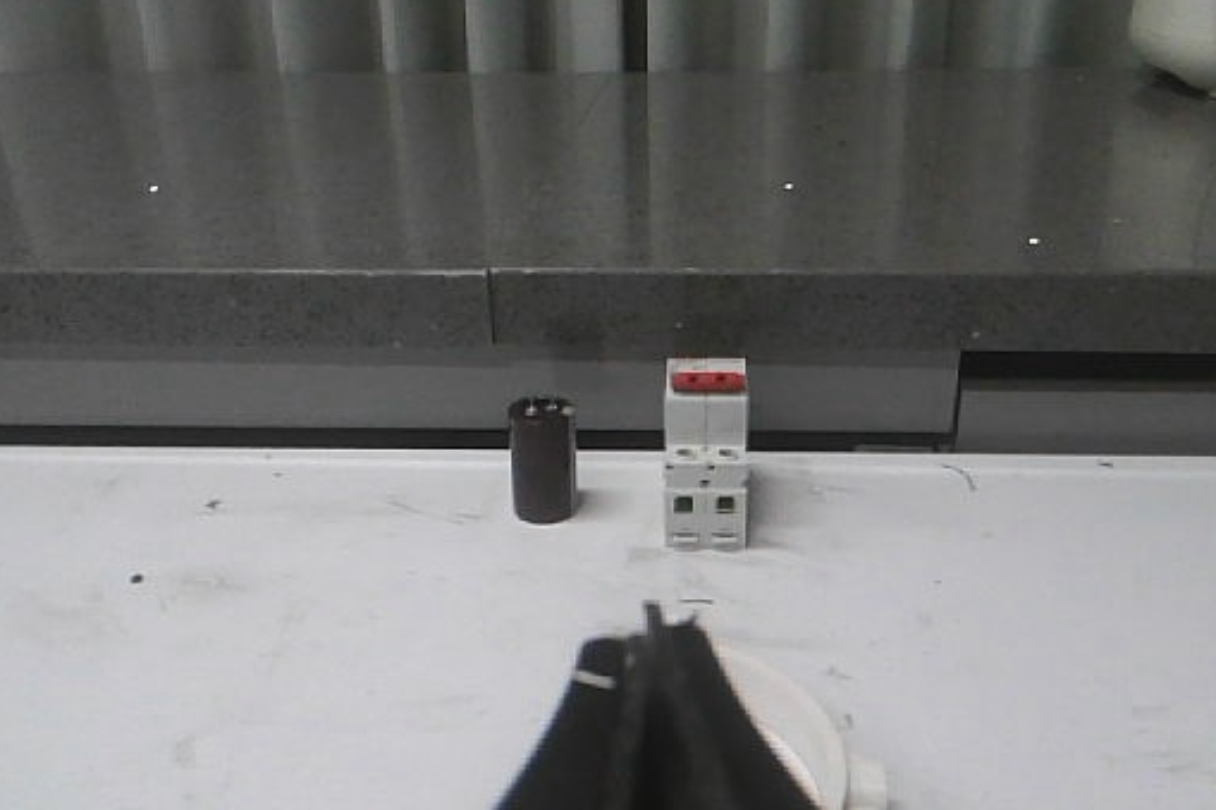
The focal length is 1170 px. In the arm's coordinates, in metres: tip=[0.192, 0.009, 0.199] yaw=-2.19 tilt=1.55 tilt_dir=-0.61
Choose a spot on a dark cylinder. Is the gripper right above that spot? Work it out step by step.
Dark cylinder: at (543, 421)
Where the gripper would land: below the picture
Error right in the picture ≈ -0.051 m
Error up in the picture ≈ 0.374 m
Picture right, in the arm's axes = (cos(yaw), sin(yaw)) = (cos(-2.19), sin(-2.19)) = (-0.580, -0.814)
Picture up, in the arm's axes = (-sin(yaw), cos(yaw)) = (0.814, -0.580)
Move = error right * picture right + error up * picture up = -0.051 * (-0.580, -0.814) + 0.374 * (0.814, -0.580) = (0.334, -0.175) m
Goal = tip + move = (0.192, 0.009) + (0.334, -0.175) = (0.526, -0.166) m
Distance to move = sqrt(0.334^2 + (-0.175)^2) = 0.377 m
Lined up (within 0.02 m)? 0.377 >= 0.02, so no
